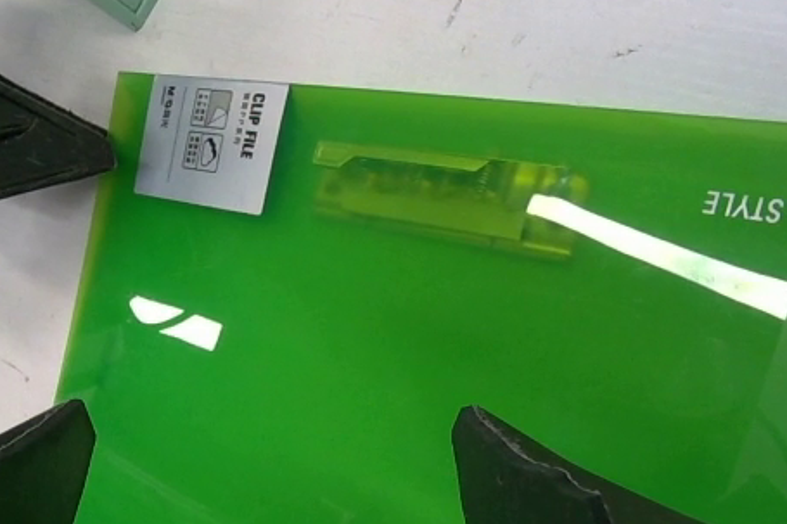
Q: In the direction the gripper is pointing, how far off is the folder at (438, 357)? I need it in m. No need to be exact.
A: 0.07m
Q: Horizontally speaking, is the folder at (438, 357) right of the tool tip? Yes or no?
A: Yes
